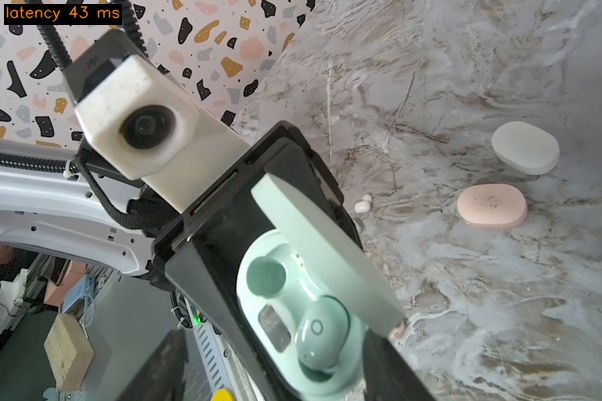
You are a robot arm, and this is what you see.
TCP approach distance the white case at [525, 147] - 23.6 centimeters
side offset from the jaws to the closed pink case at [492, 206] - 22.2 centimeters to the right
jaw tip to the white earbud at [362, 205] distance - 36.3 centimeters
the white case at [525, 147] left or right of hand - right
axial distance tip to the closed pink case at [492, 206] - 20.8 centimeters
